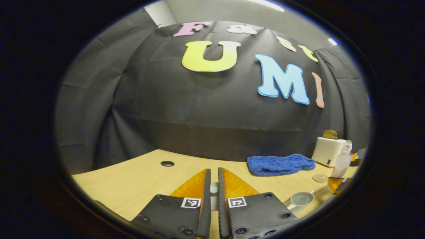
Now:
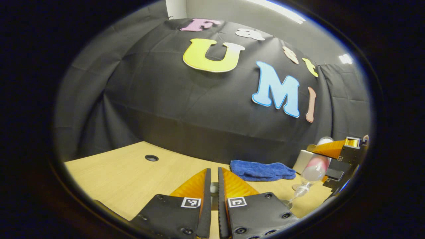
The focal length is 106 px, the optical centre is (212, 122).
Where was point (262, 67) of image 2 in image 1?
[262, 59]
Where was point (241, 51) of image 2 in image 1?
[237, 47]
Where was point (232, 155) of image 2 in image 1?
[248, 152]
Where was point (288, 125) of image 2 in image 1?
[300, 113]
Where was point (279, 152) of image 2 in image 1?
[295, 143]
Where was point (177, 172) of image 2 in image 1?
[193, 174]
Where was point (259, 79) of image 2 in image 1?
[262, 72]
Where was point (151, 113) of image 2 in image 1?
[161, 120]
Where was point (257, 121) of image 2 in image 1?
[268, 114]
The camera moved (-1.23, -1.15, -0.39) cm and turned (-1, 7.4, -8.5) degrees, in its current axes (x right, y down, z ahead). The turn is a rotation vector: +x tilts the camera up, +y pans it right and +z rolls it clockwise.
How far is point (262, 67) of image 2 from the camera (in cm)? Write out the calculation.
Match in image 1: (262, 59)
Lens distortion: too large to triangulate
Depth ≈ 52.2 cm
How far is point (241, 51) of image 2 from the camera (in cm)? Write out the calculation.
Match in image 1: (237, 47)
Lens distortion: too large to triangulate
Depth ≈ 52.3 cm
